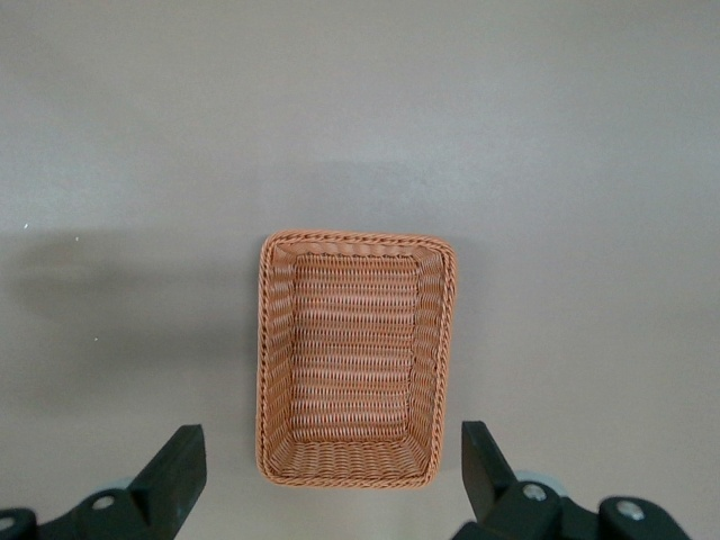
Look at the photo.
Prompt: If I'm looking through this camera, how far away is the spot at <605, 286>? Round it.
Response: around 24 in

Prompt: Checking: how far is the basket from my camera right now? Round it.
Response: around 24 in

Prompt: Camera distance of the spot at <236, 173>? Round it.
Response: around 23 in

